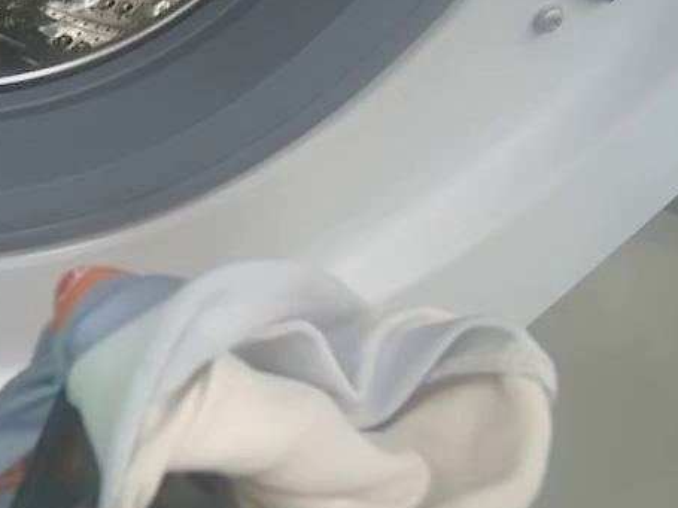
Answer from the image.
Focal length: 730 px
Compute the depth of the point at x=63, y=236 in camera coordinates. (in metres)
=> 0.233 m
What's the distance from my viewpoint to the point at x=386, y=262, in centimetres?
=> 29.4 cm
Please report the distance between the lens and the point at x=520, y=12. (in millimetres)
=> 246 mm
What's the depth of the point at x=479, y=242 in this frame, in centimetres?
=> 29.3 cm
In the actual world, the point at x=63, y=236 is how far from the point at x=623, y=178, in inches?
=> 7.9 in
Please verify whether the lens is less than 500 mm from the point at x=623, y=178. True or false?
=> true
